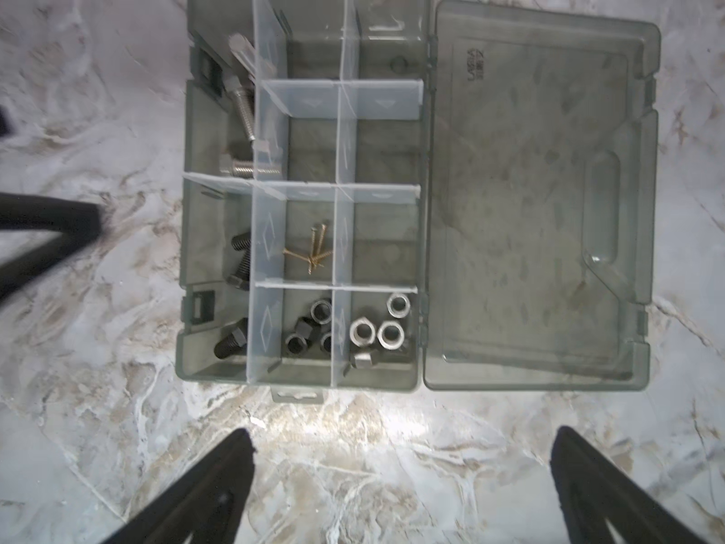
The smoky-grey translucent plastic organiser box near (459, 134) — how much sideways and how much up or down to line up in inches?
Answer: Right 2.2 in; up 2.5 in.
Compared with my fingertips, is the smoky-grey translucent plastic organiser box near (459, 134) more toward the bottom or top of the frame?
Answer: Top.
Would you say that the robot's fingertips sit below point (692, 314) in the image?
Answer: Yes.
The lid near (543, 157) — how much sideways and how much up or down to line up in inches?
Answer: Right 5.2 in; up 1.9 in.
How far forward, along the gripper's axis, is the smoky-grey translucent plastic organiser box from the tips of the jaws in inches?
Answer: 9.6 in.
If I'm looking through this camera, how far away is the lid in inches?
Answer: 11.1 in.
